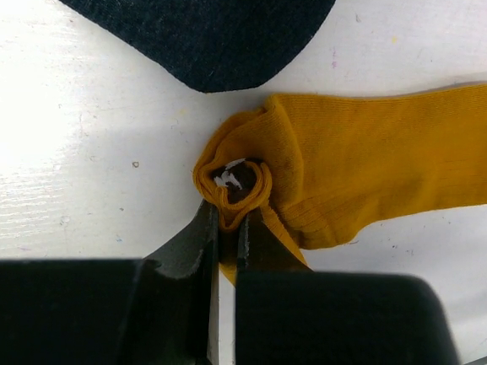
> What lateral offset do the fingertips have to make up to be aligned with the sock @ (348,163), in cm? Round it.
That's 6 cm to the right.
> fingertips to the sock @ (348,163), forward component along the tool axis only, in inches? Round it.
1 in along the approach axis.
